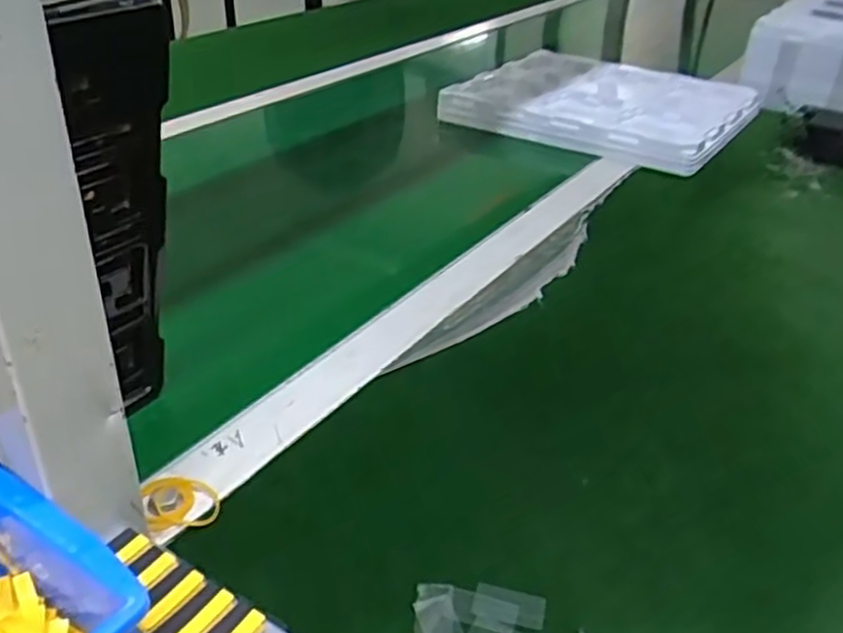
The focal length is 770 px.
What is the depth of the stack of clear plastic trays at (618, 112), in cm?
92.2
